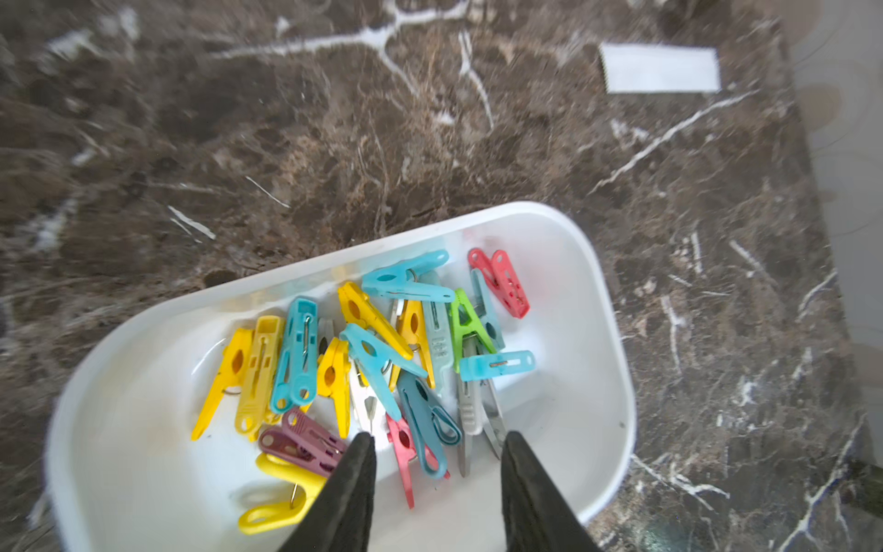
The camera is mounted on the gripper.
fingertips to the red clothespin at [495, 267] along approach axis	0.115 metres.
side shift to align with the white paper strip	0.192 metres right.
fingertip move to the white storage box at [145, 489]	0.122 metres left, then 0.044 metres down, then 0.015 metres forward.
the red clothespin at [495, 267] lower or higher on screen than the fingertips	Higher.
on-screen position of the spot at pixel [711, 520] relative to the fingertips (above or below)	Below.
